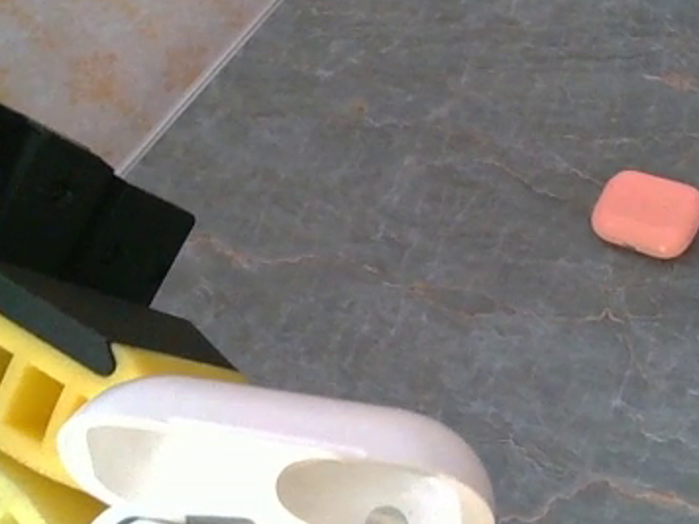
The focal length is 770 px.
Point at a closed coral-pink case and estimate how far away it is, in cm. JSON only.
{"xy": [646, 214], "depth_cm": 42.8}
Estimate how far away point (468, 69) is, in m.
0.560
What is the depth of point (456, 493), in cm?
9.7
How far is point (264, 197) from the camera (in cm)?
59.6
